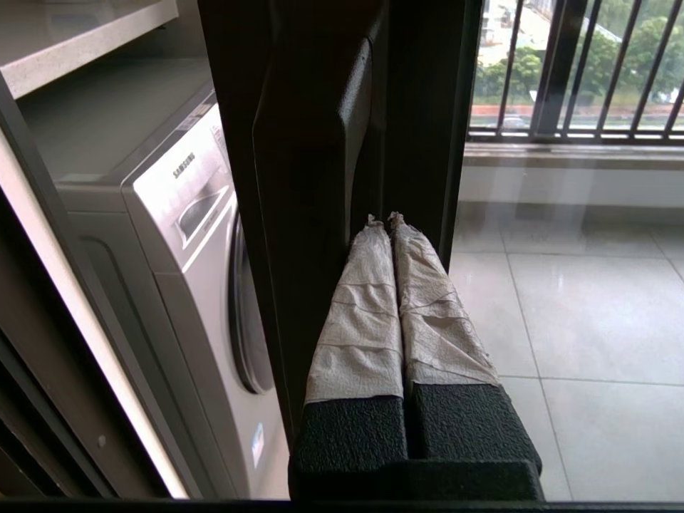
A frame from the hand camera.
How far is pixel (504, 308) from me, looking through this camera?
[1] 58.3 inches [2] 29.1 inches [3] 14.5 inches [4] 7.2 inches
[1]
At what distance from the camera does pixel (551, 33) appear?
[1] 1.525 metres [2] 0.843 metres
[1]
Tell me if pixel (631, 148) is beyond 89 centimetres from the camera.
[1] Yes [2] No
[1]
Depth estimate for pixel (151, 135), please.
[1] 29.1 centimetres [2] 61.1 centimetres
[2]
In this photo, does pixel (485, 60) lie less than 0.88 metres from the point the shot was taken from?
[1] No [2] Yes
[1]
